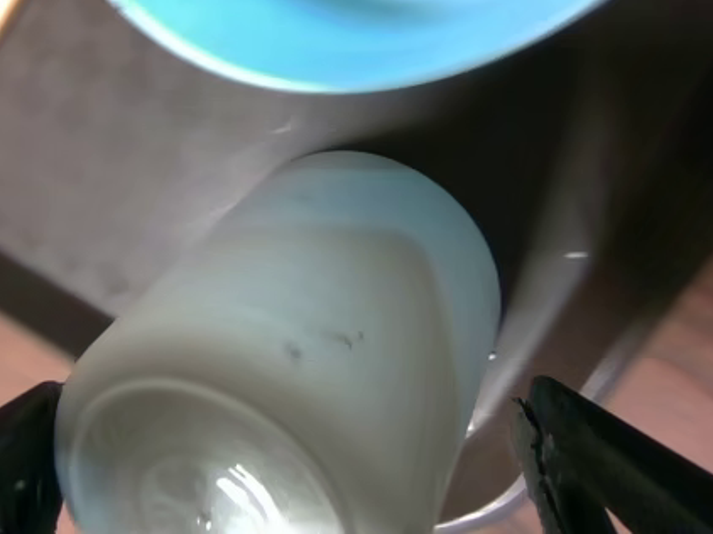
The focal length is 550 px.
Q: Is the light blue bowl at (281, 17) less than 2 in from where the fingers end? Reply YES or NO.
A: NO
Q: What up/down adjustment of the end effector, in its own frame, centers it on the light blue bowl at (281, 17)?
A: 2.5 in up
